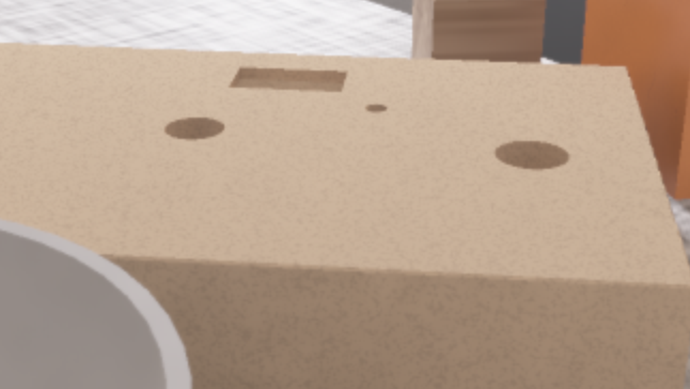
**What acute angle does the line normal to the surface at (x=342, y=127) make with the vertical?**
0 deg

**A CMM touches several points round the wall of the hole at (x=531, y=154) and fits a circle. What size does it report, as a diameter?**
0.015 m

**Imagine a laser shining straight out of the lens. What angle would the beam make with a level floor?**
25 deg

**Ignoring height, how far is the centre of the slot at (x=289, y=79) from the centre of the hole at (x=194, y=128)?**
0.037 m

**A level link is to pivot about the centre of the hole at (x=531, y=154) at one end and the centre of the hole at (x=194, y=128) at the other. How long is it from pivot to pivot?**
0.072 m

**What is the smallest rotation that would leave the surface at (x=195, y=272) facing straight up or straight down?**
87 deg

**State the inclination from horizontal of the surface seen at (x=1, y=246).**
79 deg

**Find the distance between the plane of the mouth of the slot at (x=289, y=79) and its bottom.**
0.003 m

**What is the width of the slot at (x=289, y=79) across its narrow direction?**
0.015 m

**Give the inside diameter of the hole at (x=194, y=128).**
0.013 m

